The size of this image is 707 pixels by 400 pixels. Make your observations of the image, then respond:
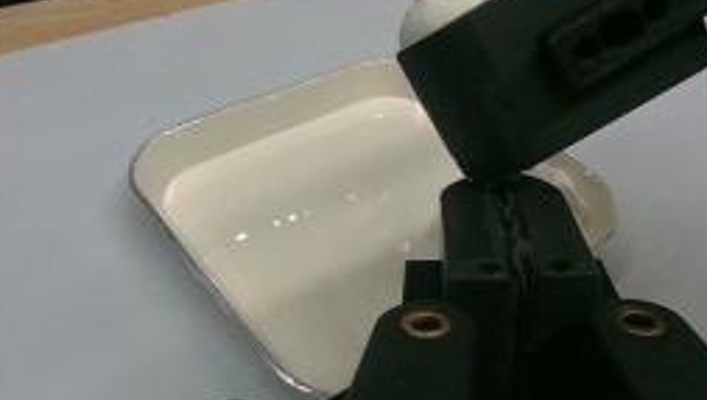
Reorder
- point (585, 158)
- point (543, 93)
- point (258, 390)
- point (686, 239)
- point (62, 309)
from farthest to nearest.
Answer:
point (585, 158), point (686, 239), point (62, 309), point (258, 390), point (543, 93)

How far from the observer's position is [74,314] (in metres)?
0.215

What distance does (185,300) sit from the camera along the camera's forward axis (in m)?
0.219

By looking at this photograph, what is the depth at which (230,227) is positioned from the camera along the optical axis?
243 mm

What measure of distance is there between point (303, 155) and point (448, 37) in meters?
0.185

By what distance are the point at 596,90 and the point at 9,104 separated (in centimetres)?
28.7

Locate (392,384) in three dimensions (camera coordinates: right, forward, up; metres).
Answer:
(0.004, 0.063, -0.019)

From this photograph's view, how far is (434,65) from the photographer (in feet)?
0.322

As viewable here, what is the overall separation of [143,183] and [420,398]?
0.665 feet

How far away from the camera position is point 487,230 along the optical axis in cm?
8.4

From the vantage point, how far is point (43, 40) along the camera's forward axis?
1.275 feet

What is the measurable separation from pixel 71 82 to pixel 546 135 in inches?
11.11

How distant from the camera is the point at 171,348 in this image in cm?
20.5

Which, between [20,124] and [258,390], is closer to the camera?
[258,390]

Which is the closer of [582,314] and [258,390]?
[582,314]

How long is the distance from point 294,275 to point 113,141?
0.379ft

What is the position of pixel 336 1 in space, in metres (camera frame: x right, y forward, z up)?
(-0.009, 0.395, 0.127)

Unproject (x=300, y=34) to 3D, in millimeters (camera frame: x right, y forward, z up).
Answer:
(-29, 360, 95)

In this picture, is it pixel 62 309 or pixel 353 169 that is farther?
pixel 353 169

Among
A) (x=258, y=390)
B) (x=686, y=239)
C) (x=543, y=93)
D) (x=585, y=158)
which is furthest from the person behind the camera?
(x=585, y=158)

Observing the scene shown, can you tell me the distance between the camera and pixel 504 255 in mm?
79

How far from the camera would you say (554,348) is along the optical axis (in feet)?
0.247

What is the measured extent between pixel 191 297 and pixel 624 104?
16.8 cm
